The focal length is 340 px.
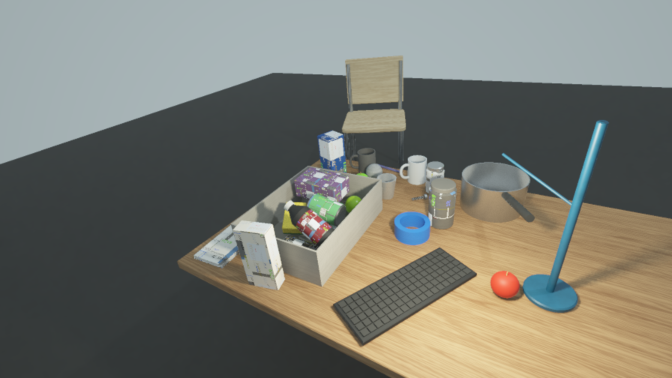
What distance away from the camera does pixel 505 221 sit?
1.06 meters

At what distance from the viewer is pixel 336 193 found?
1101 millimetres

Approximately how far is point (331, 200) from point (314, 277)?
10.54 inches

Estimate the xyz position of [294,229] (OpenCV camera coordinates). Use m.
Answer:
(-0.129, 0.127, 1.050)

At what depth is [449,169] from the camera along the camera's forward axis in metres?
2.66

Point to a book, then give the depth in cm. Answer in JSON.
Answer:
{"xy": [219, 250], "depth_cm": 105.5}

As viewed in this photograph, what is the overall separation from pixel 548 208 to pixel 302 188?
2.664ft

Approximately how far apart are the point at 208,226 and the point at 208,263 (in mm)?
1350

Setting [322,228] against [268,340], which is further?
[268,340]

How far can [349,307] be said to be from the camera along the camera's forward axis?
81.5 cm

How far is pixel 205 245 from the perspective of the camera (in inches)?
42.57

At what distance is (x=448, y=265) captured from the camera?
0.90 m

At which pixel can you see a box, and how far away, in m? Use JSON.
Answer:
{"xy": [259, 254], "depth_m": 0.852}

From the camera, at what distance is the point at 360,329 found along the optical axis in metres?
0.76

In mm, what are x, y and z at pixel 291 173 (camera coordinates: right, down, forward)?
(-377, -130, 2856)

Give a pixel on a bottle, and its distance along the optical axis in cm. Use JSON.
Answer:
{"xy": [309, 223], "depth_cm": 91.0}

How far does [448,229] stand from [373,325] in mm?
439

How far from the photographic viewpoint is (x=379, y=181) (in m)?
1.12

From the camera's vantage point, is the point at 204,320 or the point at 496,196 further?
the point at 204,320

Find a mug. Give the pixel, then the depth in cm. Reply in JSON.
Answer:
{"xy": [415, 169], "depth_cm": 128.4}

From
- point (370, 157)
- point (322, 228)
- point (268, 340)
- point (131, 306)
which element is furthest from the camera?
point (131, 306)
